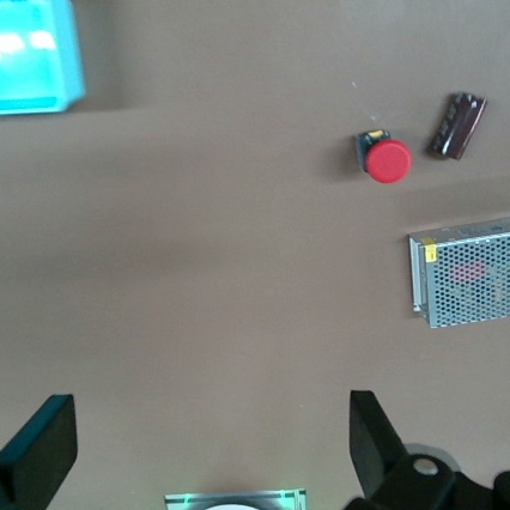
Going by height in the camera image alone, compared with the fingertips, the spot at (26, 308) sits higher.
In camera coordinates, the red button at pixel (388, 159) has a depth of 403 mm.
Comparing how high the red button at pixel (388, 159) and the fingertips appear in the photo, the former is higher.
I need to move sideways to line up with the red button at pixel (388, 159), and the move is 135 mm to the right.
